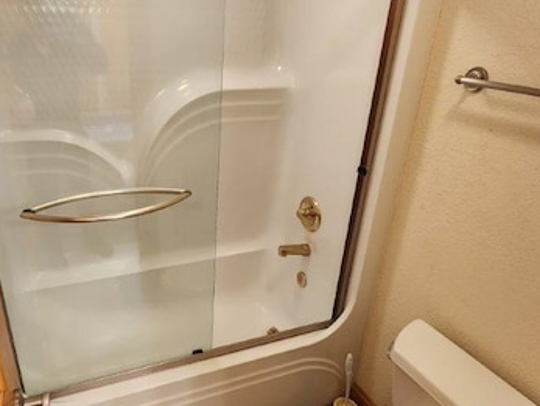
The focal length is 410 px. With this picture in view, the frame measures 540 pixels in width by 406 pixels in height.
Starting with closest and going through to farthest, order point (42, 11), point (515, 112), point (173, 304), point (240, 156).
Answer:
point (515, 112), point (42, 11), point (173, 304), point (240, 156)

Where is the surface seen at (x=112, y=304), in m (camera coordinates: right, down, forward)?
(-0.70, 0.45, 1.76)

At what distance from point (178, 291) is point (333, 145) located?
89 cm

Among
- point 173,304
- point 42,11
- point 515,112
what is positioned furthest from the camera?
point 173,304

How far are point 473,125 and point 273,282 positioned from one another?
125 cm

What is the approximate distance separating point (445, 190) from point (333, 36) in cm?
75

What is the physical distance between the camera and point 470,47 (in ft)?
3.76

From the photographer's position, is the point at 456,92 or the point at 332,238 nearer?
the point at 456,92

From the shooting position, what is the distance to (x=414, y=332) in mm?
1263

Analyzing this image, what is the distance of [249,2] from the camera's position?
72.9 inches

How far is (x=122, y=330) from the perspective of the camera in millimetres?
1568

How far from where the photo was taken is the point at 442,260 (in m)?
1.30

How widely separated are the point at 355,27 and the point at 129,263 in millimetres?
1346

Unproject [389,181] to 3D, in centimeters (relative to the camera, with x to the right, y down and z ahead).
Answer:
(37, -7, 139)

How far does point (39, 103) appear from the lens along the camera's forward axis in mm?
1492

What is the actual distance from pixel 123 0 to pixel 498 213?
1.44 m

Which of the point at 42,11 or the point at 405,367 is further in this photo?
the point at 42,11

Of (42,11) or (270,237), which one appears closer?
(42,11)

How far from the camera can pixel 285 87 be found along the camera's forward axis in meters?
1.96

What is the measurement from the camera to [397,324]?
149 centimetres

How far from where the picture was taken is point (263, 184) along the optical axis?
212 centimetres

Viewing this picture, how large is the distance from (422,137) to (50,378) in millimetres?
1357

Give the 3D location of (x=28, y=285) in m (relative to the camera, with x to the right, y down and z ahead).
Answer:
(-0.95, 0.32, 1.51)
